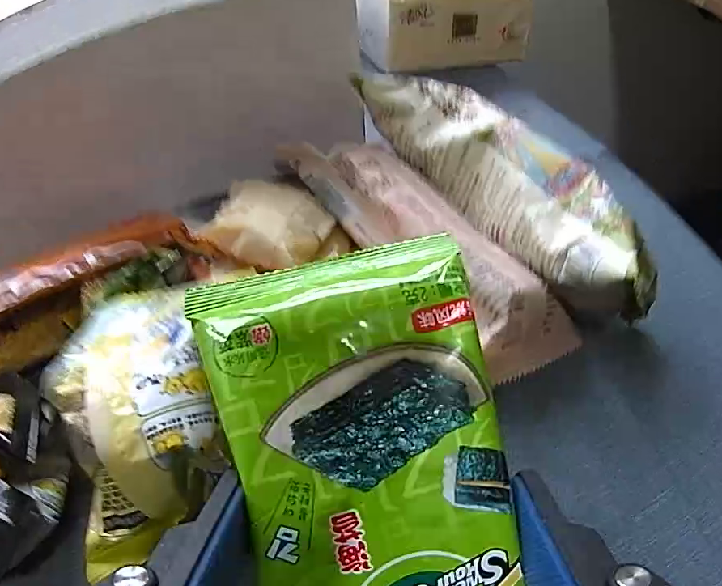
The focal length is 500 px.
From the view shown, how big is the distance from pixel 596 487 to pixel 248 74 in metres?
0.257

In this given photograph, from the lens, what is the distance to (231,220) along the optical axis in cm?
20.4

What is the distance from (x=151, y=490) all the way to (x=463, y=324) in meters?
0.110

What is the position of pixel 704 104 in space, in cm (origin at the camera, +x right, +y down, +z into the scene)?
(62.0, -37.1, 71.0)

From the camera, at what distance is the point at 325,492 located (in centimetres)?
10.5

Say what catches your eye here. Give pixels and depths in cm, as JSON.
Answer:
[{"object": "long cracker pack", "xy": [515, 195], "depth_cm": 20.1}, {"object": "blue-grey table", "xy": [677, 438], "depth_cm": 17.3}]

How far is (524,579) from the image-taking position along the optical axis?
0.091m

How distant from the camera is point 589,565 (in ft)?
0.237

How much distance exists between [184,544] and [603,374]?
0.181 metres

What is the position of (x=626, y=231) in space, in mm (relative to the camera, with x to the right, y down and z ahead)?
(101, -26, 170)

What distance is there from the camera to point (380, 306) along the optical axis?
0.395 feet

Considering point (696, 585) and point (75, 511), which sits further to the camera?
point (75, 511)

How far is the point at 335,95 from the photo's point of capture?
27.5 centimetres

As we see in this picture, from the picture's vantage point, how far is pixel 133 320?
0.159 m

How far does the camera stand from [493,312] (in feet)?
0.580

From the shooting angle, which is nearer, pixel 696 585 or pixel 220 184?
pixel 696 585

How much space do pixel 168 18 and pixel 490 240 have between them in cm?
18.9

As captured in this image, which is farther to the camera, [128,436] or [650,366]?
[650,366]
